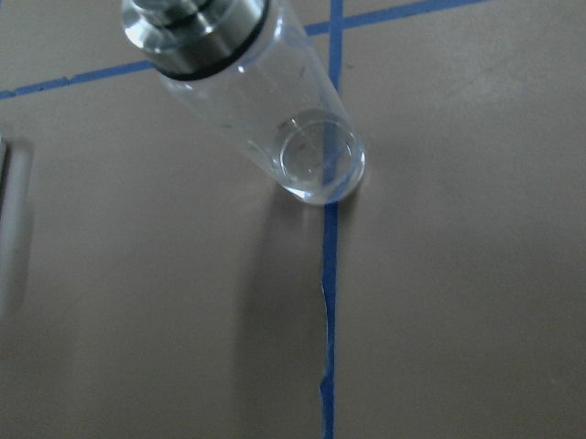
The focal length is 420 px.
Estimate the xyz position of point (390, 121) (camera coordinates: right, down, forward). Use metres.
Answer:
(0.064, -0.065, 0.284)

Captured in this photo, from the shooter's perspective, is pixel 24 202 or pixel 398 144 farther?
pixel 24 202

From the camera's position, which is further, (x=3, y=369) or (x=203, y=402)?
(x=3, y=369)

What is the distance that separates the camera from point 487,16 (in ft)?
0.910

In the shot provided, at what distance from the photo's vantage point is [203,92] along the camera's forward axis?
165 mm

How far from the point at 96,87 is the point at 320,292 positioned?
28.4 centimetres

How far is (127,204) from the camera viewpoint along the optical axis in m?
0.344

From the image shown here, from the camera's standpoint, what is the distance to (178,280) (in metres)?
0.311

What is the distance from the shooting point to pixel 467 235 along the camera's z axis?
9.88 inches

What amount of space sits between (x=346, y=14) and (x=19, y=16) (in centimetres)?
37.1

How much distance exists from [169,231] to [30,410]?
0.585 feet

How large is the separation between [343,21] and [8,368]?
1.259 ft

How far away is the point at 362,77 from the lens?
0.298 metres

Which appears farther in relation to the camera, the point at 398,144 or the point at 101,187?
the point at 101,187

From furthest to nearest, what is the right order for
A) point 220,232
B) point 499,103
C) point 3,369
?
point 3,369
point 220,232
point 499,103

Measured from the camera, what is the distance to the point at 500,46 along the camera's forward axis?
0.270 m

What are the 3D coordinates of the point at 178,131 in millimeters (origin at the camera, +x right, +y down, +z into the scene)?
(-94, -71, 343)

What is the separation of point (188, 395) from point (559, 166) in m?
0.273

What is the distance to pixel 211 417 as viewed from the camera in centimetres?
27.8

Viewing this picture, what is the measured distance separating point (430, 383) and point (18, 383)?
317mm

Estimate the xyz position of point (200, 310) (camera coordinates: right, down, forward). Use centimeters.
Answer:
(-6.6, 6.5, 29.9)

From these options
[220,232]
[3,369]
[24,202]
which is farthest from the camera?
[24,202]

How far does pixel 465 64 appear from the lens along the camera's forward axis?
27.5 cm
